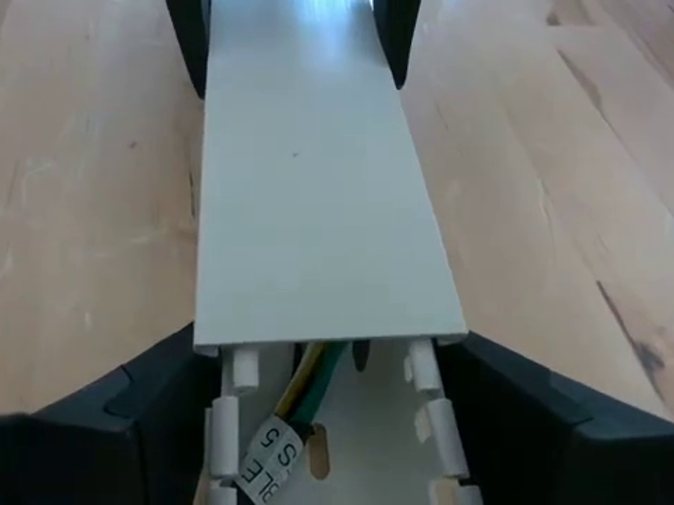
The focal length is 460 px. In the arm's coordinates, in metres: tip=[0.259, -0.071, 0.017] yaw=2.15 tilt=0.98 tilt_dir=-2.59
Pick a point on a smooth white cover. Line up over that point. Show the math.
Smooth white cover: at (311, 183)
Spot straight below the gripper: (322, 335)
Offset right in the picture ≈ -0.004 m
Offset up in the picture ≈ 0.022 m
Picture right, in the arm's axes = (cos(yaw), sin(yaw)) = (cos(2.15), sin(2.15)) = (-0.547, 0.837)
Picture up, in the arm's axes = (-sin(yaw), cos(yaw)) = (-0.837, -0.547)
Move = offset right × picture right + offset up × picture up = -0.004 × (-0.547, 0.837) + 0.022 × (-0.837, -0.547) = (-0.016, -0.015) m
New position = tip + move = (0.259, -0.071) + (-0.016, -0.015) = (0.243, -0.086) m
Distance to move = √((-0.016)² + (-0.015)²) = 0.022 m
Lined up already (within 0.02 m)? 0.022 ≥ 0.02, so no
